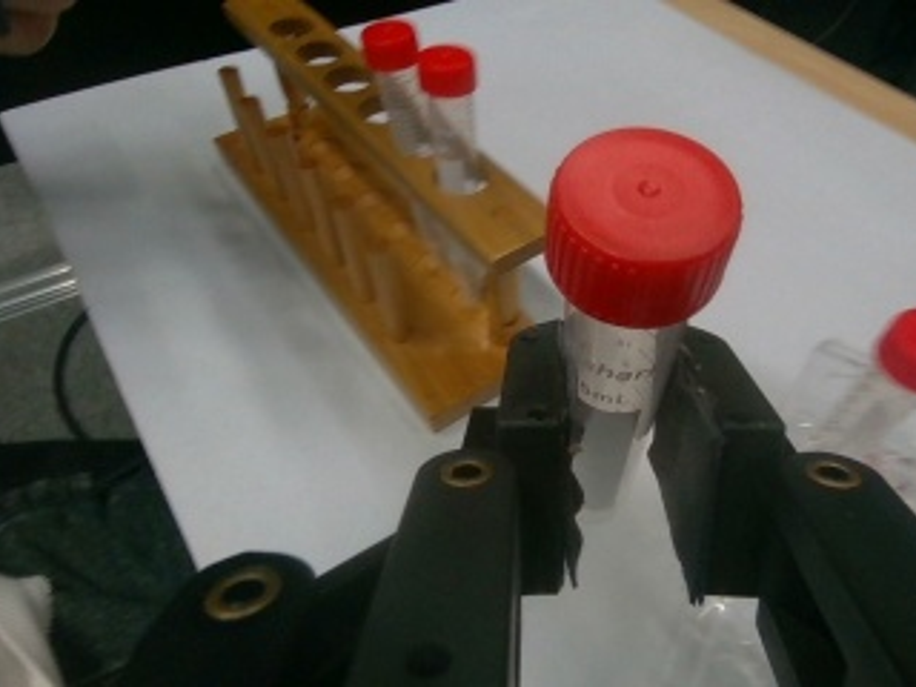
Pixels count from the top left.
[request] For my lab report, what is the width of the red cap at <642, 196>? Give it in millimetres. Answer in JSON.
[reply] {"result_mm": 16}
